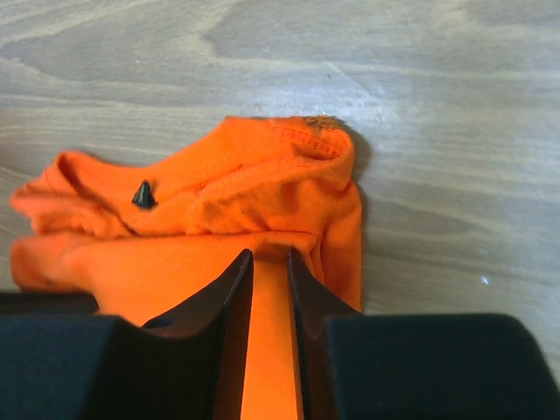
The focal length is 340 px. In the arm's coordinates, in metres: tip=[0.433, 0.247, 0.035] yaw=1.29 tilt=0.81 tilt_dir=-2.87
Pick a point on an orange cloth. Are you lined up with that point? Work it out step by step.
Orange cloth: at (265, 185)
Going straight down, the gripper lands at: (271, 255)
Gap right in the picture ≈ -0.001 m
Gap up in the picture ≈ 0.031 m
Picture right, in the arm's axes = (cos(yaw), sin(yaw)) = (cos(1.29), sin(1.29)) = (0.277, 0.961)
Picture up, in the arm's axes = (-sin(yaw), cos(yaw)) = (-0.961, 0.277)
Move = gap right × picture right + gap up × picture up = -0.001 × (0.277, 0.961) + 0.031 × (-0.961, 0.277) = (-0.030, 0.008) m
New position = tip + move = (0.433, 0.247) + (-0.030, 0.008) = (0.403, 0.255) m
Distance to move = √((-0.030)² + 0.008²) = 0.031 m
Lined up (within 0.02 m)? 0.031 ≥ 0.02, so no
